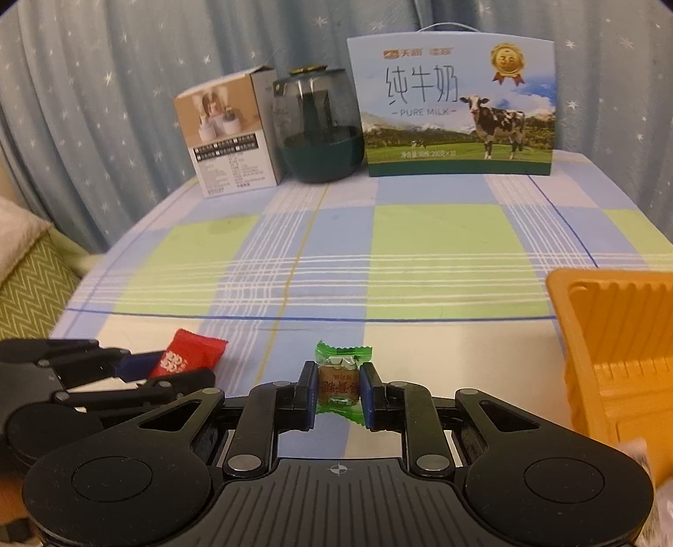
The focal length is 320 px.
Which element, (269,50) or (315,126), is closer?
(315,126)

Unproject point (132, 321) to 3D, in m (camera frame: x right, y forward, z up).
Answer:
(-0.218, 0.292, -0.048)

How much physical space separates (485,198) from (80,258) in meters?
1.247

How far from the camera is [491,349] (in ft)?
0.656

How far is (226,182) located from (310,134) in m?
0.160

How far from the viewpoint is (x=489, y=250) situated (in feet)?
0.916

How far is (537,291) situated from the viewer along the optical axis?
23.0cm

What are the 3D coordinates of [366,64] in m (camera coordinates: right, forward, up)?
(0.037, 0.346, 0.267)

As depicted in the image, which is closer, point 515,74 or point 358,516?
point 358,516

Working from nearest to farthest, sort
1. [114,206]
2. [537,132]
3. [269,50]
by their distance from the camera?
[537,132] < [269,50] < [114,206]

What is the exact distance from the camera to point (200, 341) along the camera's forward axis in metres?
0.216

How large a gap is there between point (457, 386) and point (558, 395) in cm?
7.1

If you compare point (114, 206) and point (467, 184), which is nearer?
point (467, 184)

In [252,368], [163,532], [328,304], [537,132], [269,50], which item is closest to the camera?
[163,532]

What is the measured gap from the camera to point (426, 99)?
1.187ft

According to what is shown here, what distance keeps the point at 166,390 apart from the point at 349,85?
411mm

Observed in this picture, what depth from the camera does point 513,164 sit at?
386mm

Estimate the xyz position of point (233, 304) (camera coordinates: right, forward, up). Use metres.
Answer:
(-0.095, 0.285, -0.027)

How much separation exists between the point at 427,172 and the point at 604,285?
12.45 inches

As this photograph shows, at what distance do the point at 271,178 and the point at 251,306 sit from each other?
0.868 feet

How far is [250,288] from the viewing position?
11.73 inches

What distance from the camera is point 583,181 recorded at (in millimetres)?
361

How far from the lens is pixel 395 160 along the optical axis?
421mm
